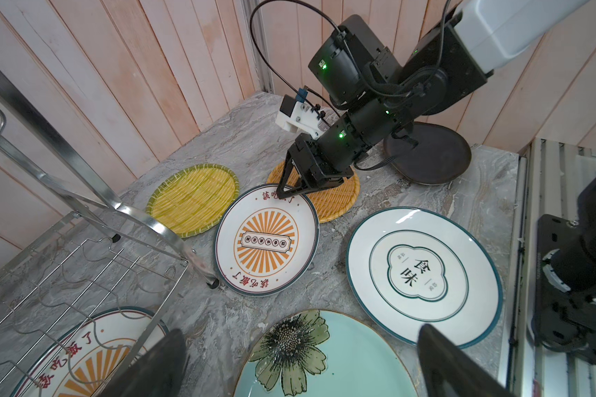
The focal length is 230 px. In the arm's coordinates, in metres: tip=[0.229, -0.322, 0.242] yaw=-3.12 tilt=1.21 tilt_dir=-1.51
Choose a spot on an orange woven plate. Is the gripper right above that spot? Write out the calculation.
Orange woven plate: pixel (338, 204)
Where the gripper would land: (323, 396)
Error right in the image ≈ 0.044 m
Error up in the image ≈ 0.255 m
Image right, in the arm's axes = (cos(yaw), sin(yaw)) = (cos(-3.12), sin(-3.12)) = (-1.000, -0.022)
Image up, in the arm's axes = (-sin(yaw), cos(yaw)) = (0.022, -1.000)
Move = error right · image right + error up · image up = 0.044 · (-1.000, -0.022) + 0.255 · (0.022, -1.000) = (-0.038, -0.256) m
Goal = tip + move = (0.229, -0.322) + (-0.038, -0.256) = (0.191, -0.578) m
Length of the move = √((-0.038)² + (-0.256)²) = 0.259 m
Lined up (within 0.02 m)? 0.259 ≥ 0.02, so no
